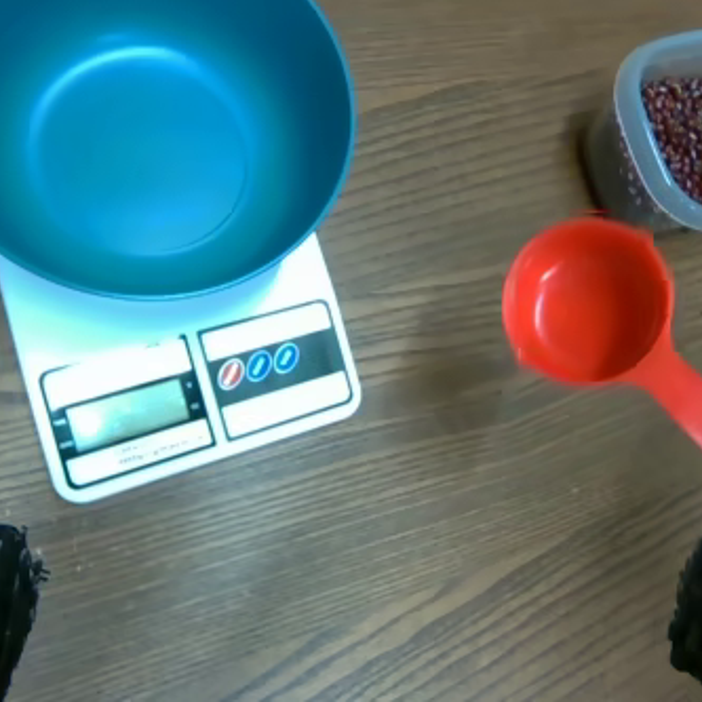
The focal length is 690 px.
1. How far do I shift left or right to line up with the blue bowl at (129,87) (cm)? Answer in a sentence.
Centering the tool tip on the blue bowl at (129,87) calls for a sideways translation of 11.6 cm to the left.
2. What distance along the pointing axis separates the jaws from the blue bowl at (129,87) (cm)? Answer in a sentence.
Moving straight along its axis, the tool tip reaches the level of the blue bowl at (129,87) after 27.5 cm.
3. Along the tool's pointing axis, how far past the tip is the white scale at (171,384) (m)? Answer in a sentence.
To be level with the white scale at (171,384), the gripper must still advance 0.210 m.
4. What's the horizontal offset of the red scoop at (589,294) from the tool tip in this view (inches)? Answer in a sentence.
The lateral move that lines the hand up with the red scoop at (589,294) is 3.5 in to the right.
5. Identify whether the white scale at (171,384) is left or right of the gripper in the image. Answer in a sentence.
With the gripper as reference, the white scale at (171,384) sits to the left.
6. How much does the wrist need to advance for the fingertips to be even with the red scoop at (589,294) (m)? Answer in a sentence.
The forward offset of the red scoop at (589,294) from the gripper's fingertips along the approach axis is 0.185 m.
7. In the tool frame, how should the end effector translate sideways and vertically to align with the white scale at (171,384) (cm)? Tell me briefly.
You'd move 9.4 cm to the left and 9.8 cm down.
